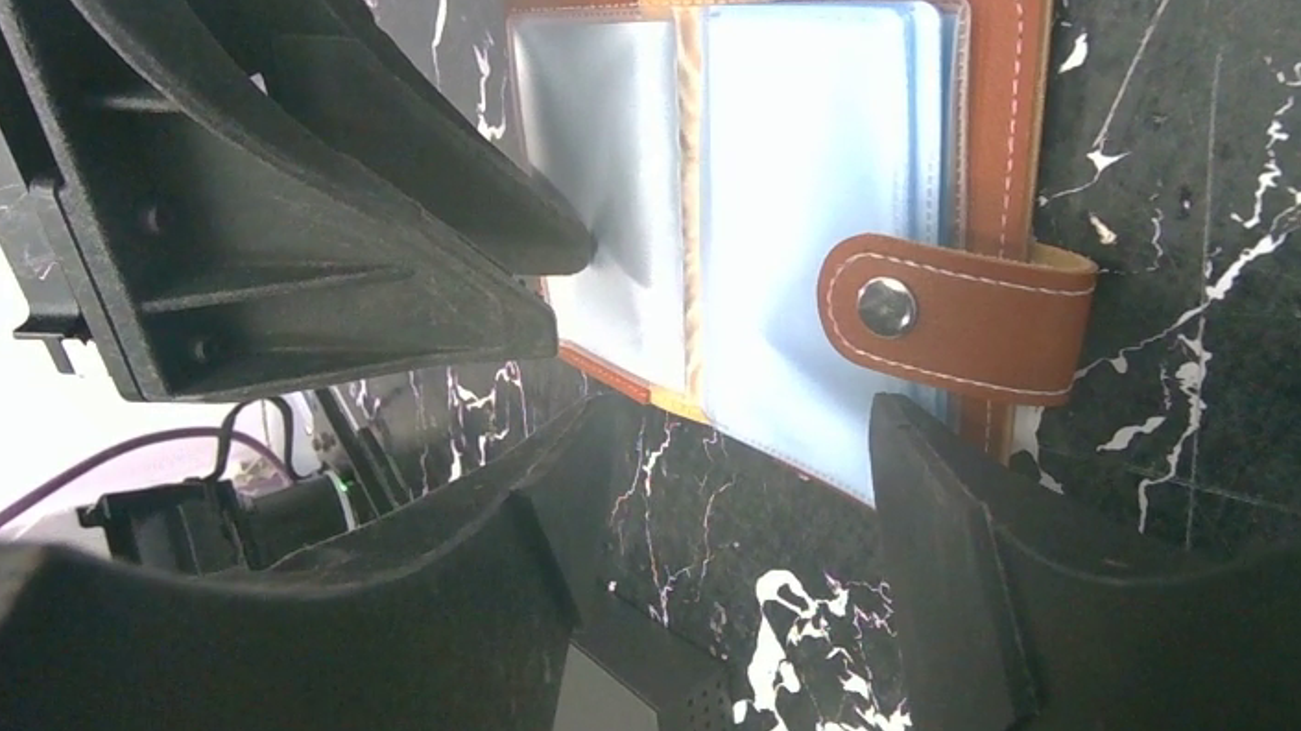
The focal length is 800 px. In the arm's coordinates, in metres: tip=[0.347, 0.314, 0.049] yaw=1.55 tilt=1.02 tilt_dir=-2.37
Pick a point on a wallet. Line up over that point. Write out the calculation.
Wallet: pixel (775, 128)
Where the gripper would land: (802, 374)
Offset right in the image ≈ -0.005 m
Offset up in the image ≈ 0.050 m
Image right, in the arm's axes = (cos(yaw), sin(yaw)) = (cos(1.55), sin(1.55)) = (0.021, 1.000)
Image up, in the arm's axes = (-sin(yaw), cos(yaw)) = (-1.000, 0.021)
Move = offset right × image right + offset up × image up = -0.005 × (0.021, 1.000) + 0.050 × (-1.000, 0.021) = (-0.050, -0.004) m
Goal = tip + move = (0.347, 0.314) + (-0.050, -0.004) = (0.297, 0.310) m
Length of the move = √((-0.050)² + (-0.004)²) = 0.050 m
Lined up before moving (within 0.02 m)? 0.050 ≥ 0.02, so no
